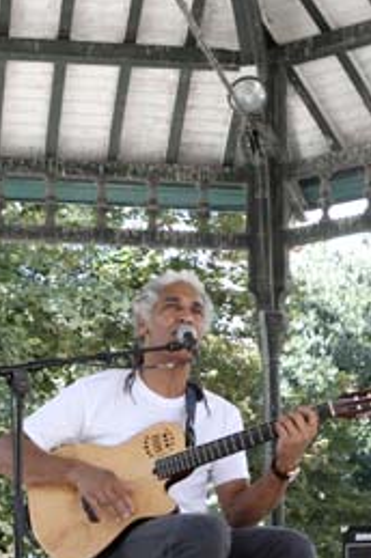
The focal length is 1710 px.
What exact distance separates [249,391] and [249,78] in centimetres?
947

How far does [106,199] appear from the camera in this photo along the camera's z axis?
804 cm

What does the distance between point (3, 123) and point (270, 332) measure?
1597 millimetres

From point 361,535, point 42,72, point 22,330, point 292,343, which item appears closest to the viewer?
point 361,535

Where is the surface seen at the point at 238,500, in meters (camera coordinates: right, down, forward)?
(0.15, 0.64, 4.88)

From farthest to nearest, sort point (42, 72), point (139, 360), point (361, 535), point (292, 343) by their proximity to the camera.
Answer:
point (292, 343) > point (42, 72) > point (361, 535) > point (139, 360)

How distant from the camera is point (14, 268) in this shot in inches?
613

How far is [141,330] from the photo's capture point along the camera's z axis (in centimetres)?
513

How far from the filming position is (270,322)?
761 cm

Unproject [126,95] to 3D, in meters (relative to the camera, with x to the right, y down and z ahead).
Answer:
(-0.28, -0.85, 7.97)

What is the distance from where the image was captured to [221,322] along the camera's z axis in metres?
17.2

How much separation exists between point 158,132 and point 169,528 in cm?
397

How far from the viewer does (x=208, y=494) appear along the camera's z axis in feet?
16.6

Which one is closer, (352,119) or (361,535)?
(361,535)

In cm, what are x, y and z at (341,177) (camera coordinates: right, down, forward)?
(73, -47, 794)

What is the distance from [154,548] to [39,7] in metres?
3.95

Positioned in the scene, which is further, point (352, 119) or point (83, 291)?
point (83, 291)

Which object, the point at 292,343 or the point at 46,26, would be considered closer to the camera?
the point at 46,26

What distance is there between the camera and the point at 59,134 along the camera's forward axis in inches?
314

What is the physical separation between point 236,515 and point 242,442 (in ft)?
0.97

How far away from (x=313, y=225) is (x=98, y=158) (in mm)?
1069

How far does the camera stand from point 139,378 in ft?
16.4

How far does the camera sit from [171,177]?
8025mm
